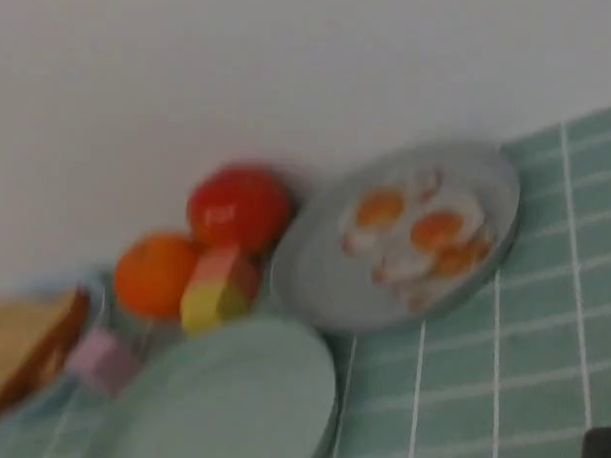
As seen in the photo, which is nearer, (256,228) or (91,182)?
(256,228)

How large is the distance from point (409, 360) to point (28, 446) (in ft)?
1.042

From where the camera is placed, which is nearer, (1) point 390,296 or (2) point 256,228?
(1) point 390,296

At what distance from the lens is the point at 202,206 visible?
2.161 ft

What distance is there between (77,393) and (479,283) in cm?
33.2

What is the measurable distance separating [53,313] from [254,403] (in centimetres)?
24.5

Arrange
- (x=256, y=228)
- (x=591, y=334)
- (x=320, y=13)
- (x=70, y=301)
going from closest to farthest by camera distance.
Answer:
1. (x=591, y=334)
2. (x=320, y=13)
3. (x=256, y=228)
4. (x=70, y=301)

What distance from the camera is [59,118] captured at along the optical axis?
2.301ft

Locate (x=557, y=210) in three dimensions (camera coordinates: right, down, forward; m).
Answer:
(0.161, -0.012, 0.566)

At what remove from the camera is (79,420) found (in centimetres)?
66.4

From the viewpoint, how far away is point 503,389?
0.480m

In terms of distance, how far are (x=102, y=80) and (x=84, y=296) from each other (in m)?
0.191

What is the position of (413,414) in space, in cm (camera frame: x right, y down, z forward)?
(6.2, 10.6, 50.2)

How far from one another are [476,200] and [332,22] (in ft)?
0.504

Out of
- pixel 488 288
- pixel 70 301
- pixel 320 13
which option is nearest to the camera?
pixel 488 288

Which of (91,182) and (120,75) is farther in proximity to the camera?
(91,182)

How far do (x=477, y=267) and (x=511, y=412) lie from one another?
10.7 cm

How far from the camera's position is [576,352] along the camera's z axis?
475mm

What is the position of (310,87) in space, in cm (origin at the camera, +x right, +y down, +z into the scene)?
(0.4, -10.1, 64.4)

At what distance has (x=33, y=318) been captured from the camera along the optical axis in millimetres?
742

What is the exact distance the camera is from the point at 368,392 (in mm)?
532

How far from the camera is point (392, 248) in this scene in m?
0.607

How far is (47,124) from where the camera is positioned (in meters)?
0.707
